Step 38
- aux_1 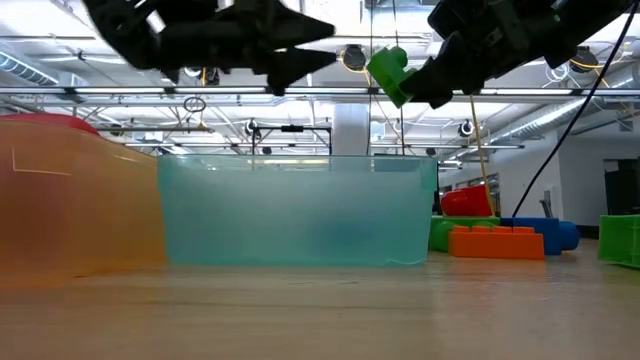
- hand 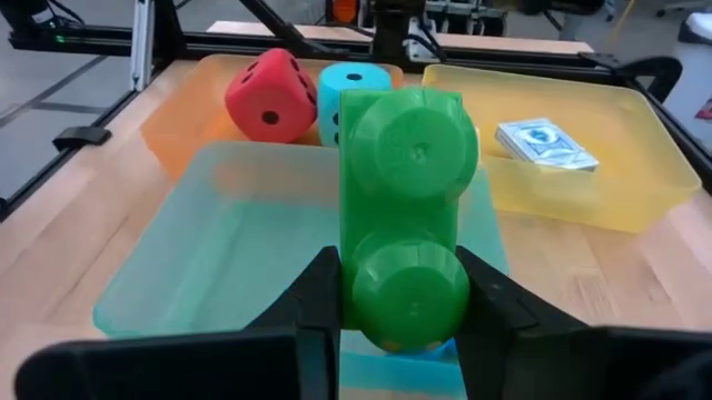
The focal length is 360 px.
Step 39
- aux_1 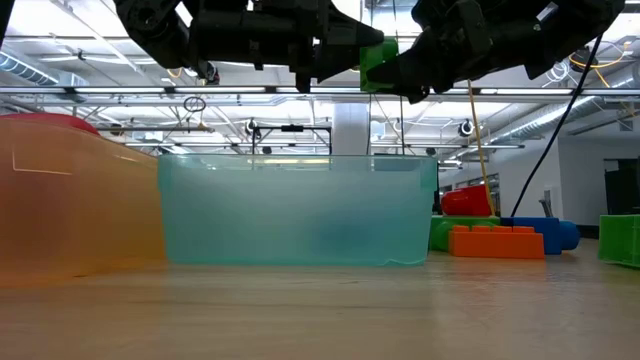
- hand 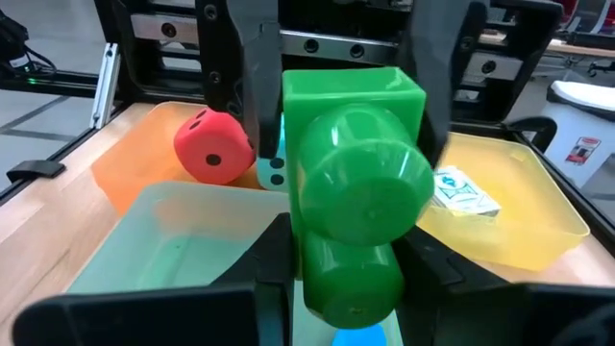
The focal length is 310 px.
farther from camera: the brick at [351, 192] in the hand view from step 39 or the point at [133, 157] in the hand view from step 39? The point at [133, 157] in the hand view from step 39.
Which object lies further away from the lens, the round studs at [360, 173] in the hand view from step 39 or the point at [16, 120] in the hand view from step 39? The point at [16, 120] in the hand view from step 39.
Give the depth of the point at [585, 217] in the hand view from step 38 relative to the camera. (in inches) About 13.7 inches.
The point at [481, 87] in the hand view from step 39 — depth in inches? About 6.1 inches.
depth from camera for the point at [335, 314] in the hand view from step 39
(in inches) About 3.3 inches.
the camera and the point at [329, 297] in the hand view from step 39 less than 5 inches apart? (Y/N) Y.
